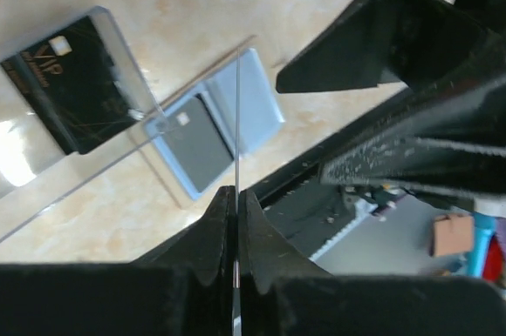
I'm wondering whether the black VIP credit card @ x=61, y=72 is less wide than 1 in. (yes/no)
no
